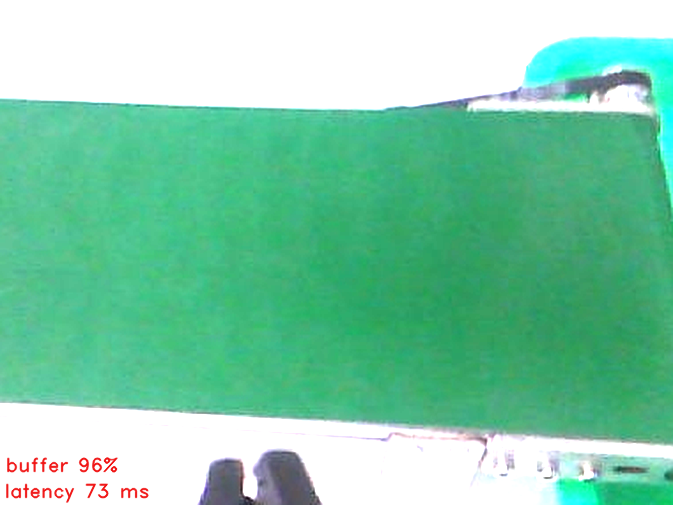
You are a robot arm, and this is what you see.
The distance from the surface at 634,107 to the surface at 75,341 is 0.251 m.
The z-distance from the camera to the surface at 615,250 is 0.350 m.
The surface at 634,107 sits 0.388 m from the camera.
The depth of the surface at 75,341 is 0.318 m.
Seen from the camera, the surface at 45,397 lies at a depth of 0.305 m.
